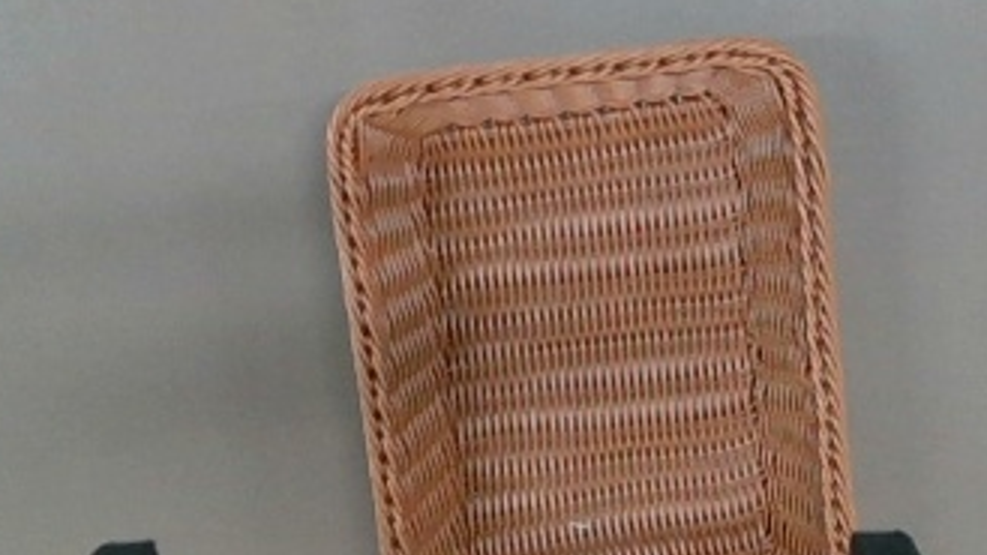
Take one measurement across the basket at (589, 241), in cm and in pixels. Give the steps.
Real size ≈ 24.2 cm
Edges: (363, 404), (834, 353)
Size in the image = √((834 − 363)² + (404 − 353)²) = 474 px
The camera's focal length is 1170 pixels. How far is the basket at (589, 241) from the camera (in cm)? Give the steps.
Depth = focal length × real size ÷ size in the image = 1170 × 24.2 ÷ 474 = 59.7 cm
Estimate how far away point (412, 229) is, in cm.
62.9
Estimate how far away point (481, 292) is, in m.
0.644
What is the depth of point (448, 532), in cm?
64.5
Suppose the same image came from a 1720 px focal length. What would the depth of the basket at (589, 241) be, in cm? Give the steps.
Depth = focal length × real size ÷ size in the image = 1720 × 24.2 ÷ 474 = 87.8 cm
